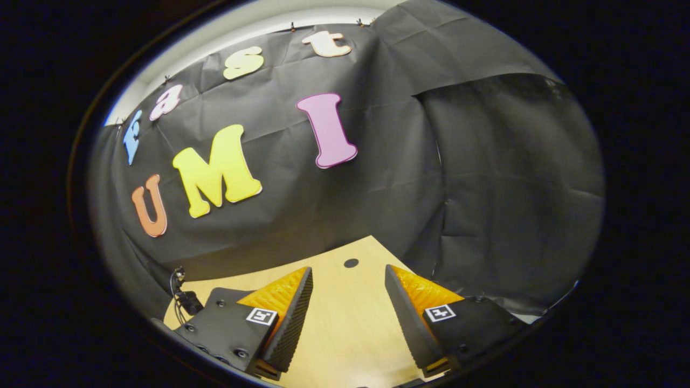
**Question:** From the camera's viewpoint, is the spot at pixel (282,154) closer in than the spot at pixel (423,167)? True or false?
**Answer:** true

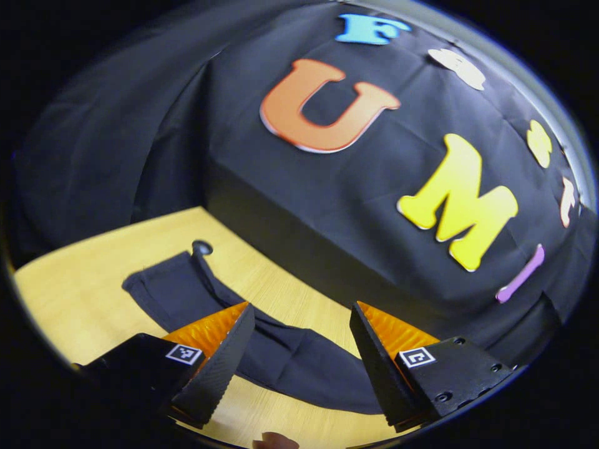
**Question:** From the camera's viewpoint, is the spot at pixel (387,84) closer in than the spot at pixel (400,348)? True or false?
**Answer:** false

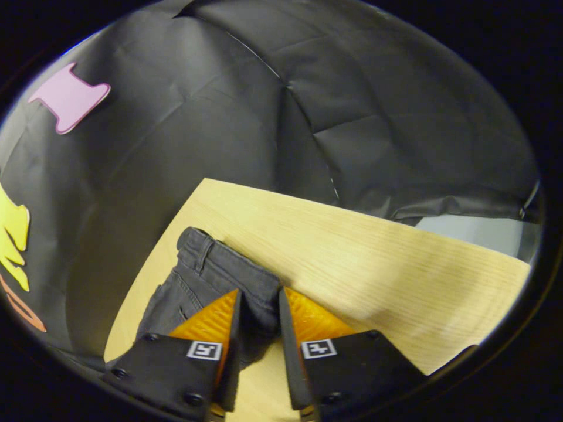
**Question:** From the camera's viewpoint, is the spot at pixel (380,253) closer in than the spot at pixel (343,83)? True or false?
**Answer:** true

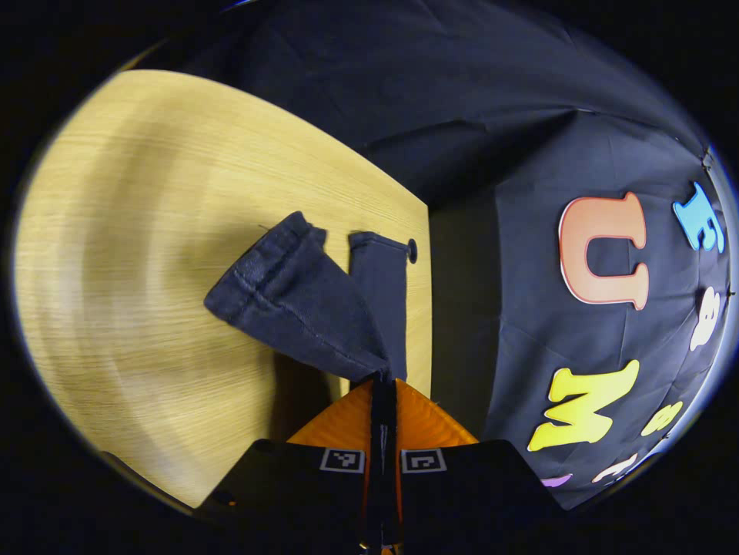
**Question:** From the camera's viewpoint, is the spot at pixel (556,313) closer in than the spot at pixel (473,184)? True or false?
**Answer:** true

